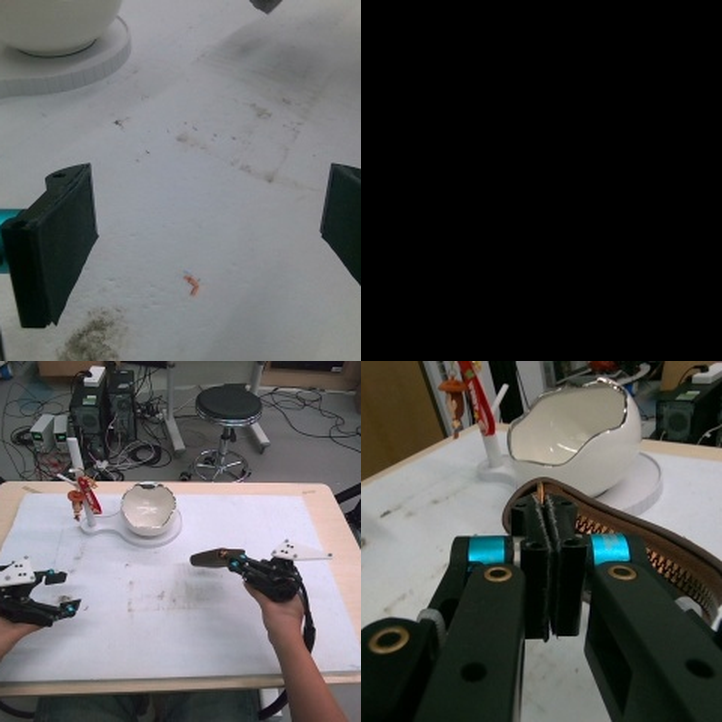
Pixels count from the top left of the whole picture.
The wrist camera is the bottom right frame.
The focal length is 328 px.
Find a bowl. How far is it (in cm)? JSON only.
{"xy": [576, 432], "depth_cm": 37.9}
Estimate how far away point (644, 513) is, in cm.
32.3
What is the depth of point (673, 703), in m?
0.045
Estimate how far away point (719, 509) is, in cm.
30.3
